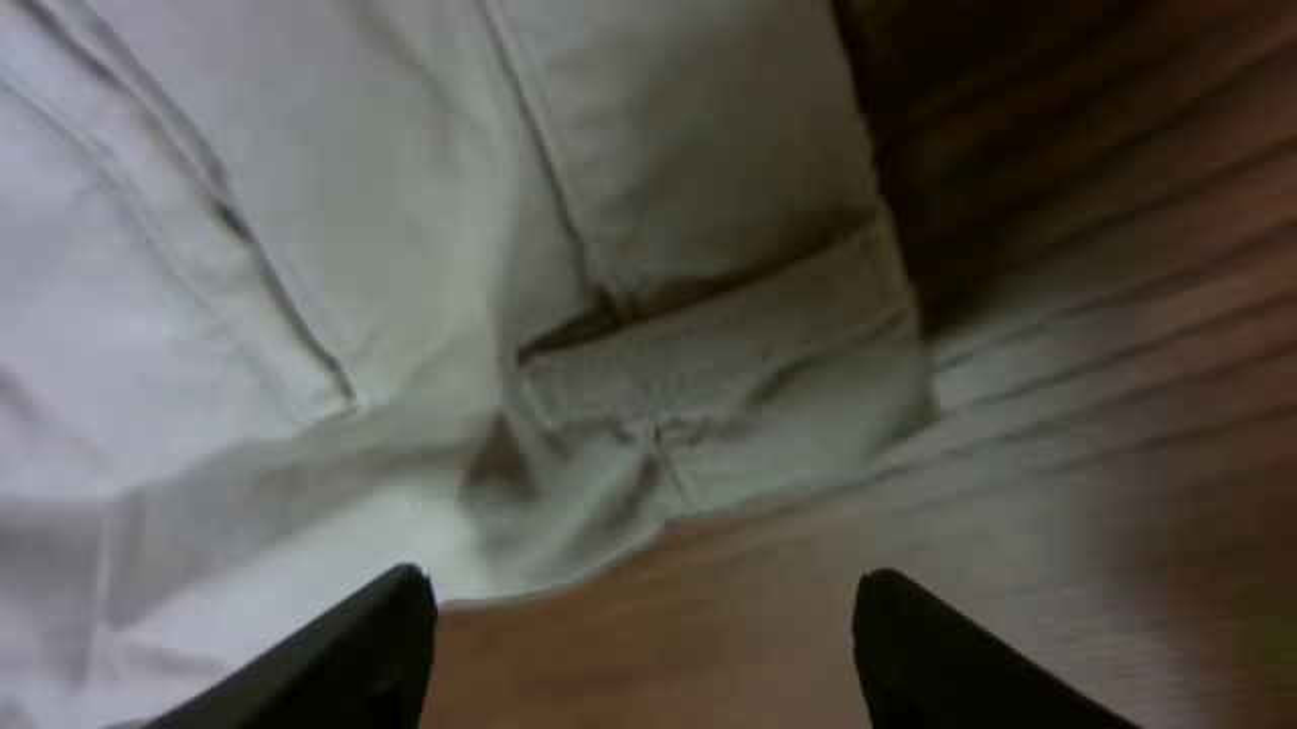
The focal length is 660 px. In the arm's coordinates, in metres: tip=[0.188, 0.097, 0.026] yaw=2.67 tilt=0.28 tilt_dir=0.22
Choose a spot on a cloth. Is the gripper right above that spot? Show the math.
Cloth: at (456, 306)
Spot straight below the gripper: (660, 533)
Gap right in the picture ≈ -0.036 m
Gap up in the picture ≈ 0.030 m
Picture right, in the arm's axes = (cos(yaw), sin(yaw)) = (cos(2.67), sin(2.67)) = (-0.891, 0.454)
Picture up, in the arm's axes = (-sin(yaw), cos(yaw)) = (-0.454, -0.891)
Move = gap right × picture right + gap up × picture up = -0.036 × (-0.891, 0.454) + 0.030 × (-0.454, -0.891) = (0.018, -0.043) m
Goal = tip + move = (0.188, 0.097) + (0.018, -0.043) = (0.206, 0.054) m
Length of the move = √(0.018² + (-0.043)²) = 0.047 m
Lined up (within 0.02 m)? 0.047 ≥ 0.02, so no
